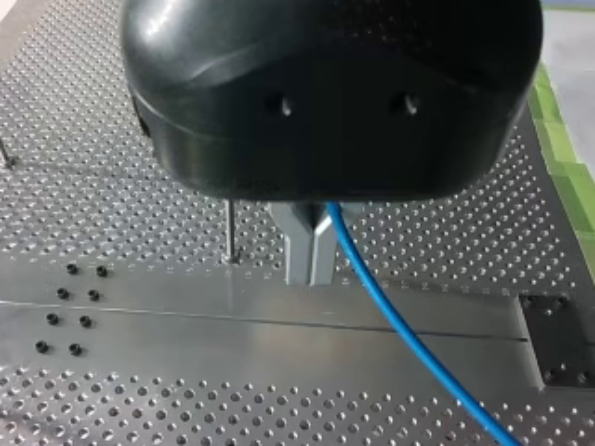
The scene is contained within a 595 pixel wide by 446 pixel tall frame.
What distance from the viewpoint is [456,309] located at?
564 mm

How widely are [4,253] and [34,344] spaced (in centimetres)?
12.3

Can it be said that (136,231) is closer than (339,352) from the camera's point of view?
No

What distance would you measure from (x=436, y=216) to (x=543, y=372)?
205mm

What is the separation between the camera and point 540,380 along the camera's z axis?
20.19 inches

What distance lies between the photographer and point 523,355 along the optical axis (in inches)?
20.97

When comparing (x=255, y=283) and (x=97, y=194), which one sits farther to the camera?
(x=97, y=194)

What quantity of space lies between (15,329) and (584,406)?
1.678 ft

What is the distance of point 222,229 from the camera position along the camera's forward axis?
0.61m

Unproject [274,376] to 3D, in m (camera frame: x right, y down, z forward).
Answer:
(-0.021, 0.136, 0.497)

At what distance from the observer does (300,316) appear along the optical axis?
54.3cm

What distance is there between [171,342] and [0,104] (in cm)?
45.0

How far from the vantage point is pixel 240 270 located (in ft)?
1.90

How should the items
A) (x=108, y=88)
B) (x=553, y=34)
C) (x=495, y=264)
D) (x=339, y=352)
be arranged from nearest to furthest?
(x=339, y=352) → (x=495, y=264) → (x=108, y=88) → (x=553, y=34)

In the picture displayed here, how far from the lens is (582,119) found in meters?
0.81

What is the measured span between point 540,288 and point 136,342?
40.3 cm

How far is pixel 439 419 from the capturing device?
48.3 cm

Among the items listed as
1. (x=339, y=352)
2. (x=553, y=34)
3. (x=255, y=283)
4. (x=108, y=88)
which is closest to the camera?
(x=339, y=352)

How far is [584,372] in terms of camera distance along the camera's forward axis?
1.703 ft

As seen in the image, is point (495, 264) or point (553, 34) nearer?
point (495, 264)

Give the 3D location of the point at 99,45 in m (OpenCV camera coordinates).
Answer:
(-0.303, -0.272, 0.859)

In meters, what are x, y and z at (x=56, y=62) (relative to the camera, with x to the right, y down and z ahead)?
(-0.353, -0.236, 0.819)

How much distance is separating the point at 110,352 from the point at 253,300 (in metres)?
0.14
